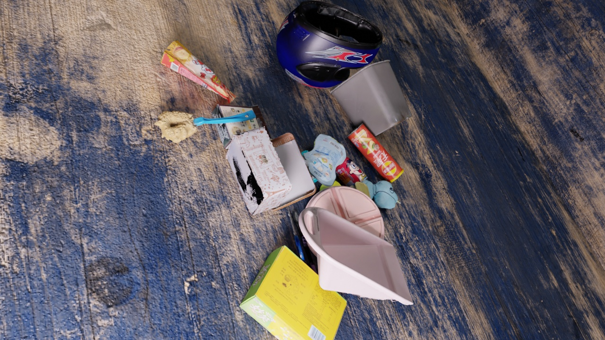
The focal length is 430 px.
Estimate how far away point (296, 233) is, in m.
1.053
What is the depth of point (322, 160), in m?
1.204
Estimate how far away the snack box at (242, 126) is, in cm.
114.5
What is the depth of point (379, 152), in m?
1.421
